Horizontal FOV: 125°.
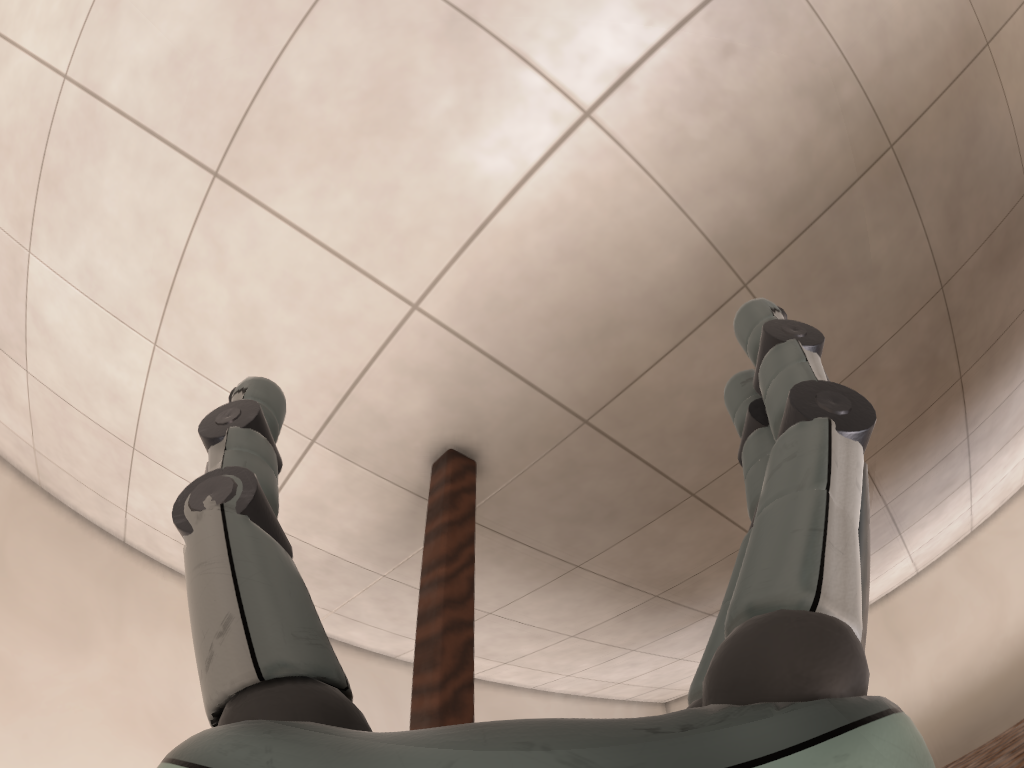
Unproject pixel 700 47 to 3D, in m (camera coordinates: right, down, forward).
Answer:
(0.197, -0.352, 0.372)

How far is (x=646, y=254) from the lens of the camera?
523mm

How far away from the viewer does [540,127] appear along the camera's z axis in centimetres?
43.2

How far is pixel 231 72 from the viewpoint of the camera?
361 millimetres

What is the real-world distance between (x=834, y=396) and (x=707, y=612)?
139.4 cm

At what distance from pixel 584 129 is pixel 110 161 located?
58.9 cm

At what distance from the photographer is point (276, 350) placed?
0.584 metres

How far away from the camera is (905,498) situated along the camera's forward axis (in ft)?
3.027

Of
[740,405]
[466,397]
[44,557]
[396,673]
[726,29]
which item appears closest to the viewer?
[740,405]

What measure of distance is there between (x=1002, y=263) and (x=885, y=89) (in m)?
0.487

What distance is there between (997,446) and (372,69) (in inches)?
68.27

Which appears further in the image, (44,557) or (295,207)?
(44,557)

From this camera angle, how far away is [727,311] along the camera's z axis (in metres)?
0.573

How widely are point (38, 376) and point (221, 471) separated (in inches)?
39.39

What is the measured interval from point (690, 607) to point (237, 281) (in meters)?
1.295

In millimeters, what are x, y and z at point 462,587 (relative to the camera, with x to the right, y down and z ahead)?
(-60, 249, 532)

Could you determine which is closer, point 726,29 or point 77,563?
point 726,29

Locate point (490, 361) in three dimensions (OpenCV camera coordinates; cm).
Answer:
(-2.8, -2.9, 61.0)

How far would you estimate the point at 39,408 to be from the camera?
0.627 m

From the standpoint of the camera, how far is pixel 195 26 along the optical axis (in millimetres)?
318

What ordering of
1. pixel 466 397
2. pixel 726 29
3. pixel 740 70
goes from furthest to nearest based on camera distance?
pixel 466 397
pixel 740 70
pixel 726 29

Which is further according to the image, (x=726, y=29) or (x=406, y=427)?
(x=406, y=427)

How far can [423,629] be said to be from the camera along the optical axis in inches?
19.20
